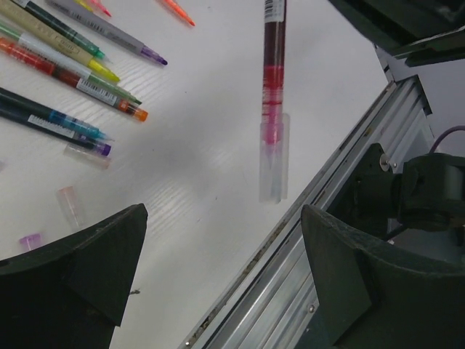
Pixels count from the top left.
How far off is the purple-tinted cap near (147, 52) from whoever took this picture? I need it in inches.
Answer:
9.9 inches
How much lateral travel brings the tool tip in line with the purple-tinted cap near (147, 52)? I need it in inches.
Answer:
2.8 inches to the left
